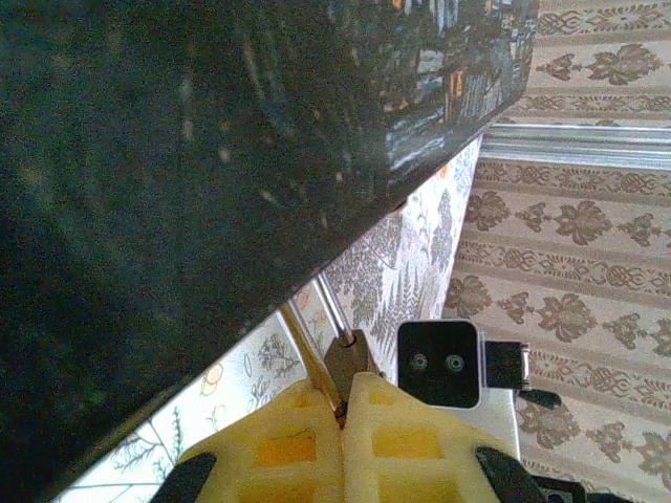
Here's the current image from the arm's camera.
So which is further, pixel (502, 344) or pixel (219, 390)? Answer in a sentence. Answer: From the camera's viewpoint, the farther of pixel (502, 344) and pixel (219, 390) is pixel (502, 344).
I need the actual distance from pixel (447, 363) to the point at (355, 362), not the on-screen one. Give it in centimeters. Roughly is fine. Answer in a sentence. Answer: Measured in 3D, the distance from pixel (447, 363) to the point at (355, 362) is 11 cm.
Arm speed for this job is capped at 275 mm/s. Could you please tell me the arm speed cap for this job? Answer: 275 mm/s
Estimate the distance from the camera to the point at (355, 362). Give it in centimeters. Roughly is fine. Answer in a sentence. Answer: The camera sees the point at (355, 362) at a depth of 11 cm.
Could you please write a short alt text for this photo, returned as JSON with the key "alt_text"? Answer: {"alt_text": "Close-up from a robot gripper with yellow fingertips near a dark panel, with patterned wallpaper in the background"}
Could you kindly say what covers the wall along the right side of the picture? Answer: It is wallpaper with floral motifs and decorative stripes.
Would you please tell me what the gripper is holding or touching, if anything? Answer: A small brass-coloured metal item
